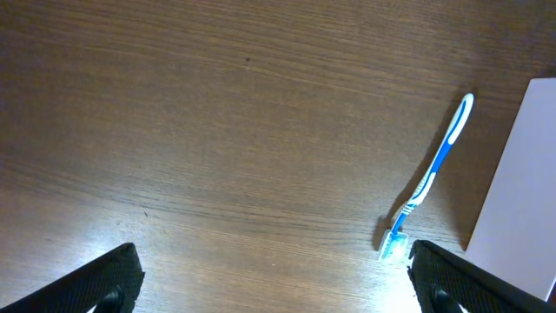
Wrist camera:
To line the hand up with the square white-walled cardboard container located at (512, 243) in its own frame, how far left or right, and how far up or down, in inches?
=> The sideways and vertical offset from the gripper's axis to the square white-walled cardboard container located at (512, 243) is 7.9 in to the right and 3.9 in down.
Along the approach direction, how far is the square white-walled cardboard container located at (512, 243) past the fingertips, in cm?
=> About 11.2 cm, forward only.
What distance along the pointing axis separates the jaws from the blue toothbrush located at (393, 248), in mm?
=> 158 mm ahead.
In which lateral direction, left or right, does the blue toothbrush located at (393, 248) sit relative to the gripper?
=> Right.
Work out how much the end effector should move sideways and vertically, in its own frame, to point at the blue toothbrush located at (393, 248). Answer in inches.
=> The in-plane displacement from the gripper axis to the blue toothbrush located at (393, 248) amounts to 4.8 in to the right and 5.9 in down.
